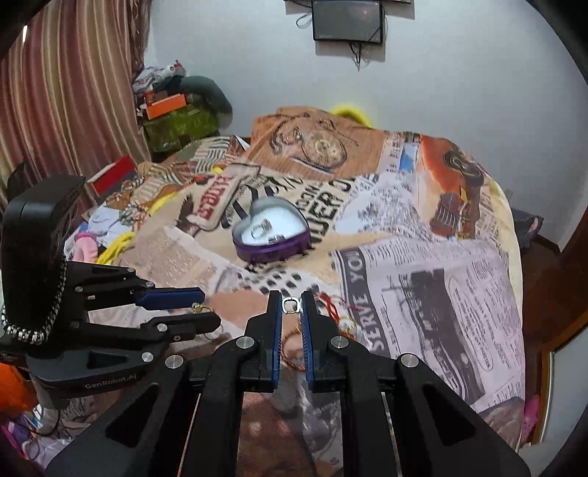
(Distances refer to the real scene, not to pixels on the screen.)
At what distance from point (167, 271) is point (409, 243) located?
0.321 meters

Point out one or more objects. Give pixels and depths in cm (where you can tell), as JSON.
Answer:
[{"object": "small silver ring", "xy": [291, 304]}, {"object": "tin", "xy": [272, 236], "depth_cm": 29.0}]

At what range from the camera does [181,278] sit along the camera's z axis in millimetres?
267

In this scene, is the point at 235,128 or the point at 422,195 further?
the point at 235,128

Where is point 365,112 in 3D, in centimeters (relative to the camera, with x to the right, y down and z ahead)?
(48.0, -79.8, 116.8)

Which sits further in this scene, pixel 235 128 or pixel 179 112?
pixel 235 128

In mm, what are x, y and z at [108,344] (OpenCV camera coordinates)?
(-102, 59, 91)

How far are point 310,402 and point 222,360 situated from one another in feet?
0.336

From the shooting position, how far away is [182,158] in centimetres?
102.9

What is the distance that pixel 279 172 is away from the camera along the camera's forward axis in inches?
21.90

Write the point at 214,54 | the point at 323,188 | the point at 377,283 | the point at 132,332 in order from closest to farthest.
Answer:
the point at 132,332
the point at 377,283
the point at 323,188
the point at 214,54

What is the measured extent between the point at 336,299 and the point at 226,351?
158 mm

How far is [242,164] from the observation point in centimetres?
57.0

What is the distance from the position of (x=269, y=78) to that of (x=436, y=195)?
54.11 inches

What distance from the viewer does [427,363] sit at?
15.6cm

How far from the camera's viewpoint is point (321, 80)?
3.711 ft

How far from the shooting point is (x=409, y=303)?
0.684ft

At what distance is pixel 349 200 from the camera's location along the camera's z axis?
36.9 centimetres
